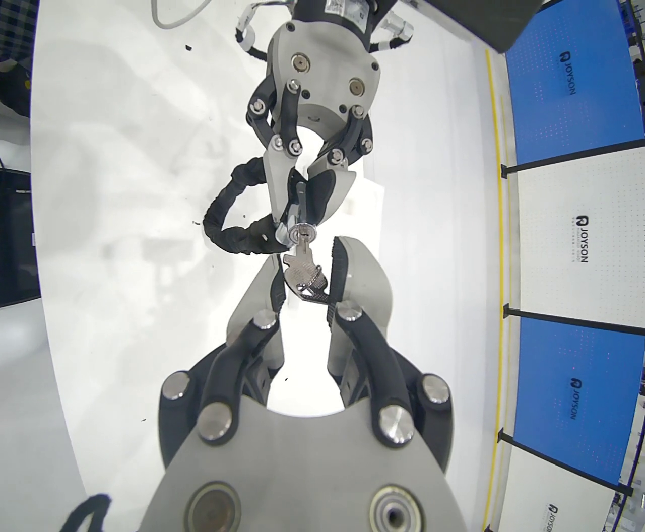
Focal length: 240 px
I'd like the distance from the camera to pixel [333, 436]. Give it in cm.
approx. 5.5 cm
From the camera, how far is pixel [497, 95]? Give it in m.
approx. 2.288 m
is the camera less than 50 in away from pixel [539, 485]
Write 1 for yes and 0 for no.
0
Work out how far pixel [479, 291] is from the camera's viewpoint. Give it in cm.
approx. 219.1 cm
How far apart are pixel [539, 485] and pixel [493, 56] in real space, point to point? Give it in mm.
approx. 4610 mm
